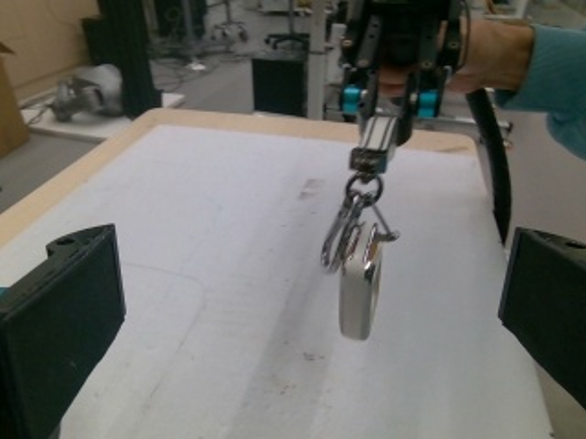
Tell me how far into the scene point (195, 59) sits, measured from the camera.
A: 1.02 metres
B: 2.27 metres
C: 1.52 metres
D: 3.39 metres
D
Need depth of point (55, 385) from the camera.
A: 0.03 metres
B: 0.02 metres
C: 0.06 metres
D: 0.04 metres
C
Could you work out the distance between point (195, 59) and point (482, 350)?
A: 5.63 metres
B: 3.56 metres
B
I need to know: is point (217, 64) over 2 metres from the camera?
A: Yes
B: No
A
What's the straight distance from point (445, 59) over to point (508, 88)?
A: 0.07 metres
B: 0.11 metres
B
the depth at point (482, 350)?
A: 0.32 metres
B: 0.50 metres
A
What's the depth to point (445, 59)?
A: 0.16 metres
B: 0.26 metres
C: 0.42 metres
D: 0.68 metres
B
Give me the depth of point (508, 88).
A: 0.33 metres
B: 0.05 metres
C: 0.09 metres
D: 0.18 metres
A
